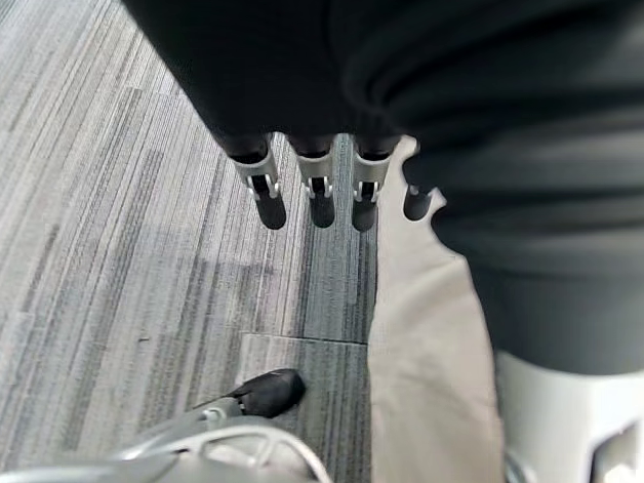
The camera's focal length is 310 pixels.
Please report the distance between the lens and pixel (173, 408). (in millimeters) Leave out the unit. 463
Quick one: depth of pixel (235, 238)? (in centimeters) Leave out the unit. 56.8
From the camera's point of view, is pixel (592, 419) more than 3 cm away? yep
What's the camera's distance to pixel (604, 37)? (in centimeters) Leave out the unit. 4.0
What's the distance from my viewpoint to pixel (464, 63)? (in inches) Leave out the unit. 1.9
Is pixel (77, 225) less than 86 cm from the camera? yep
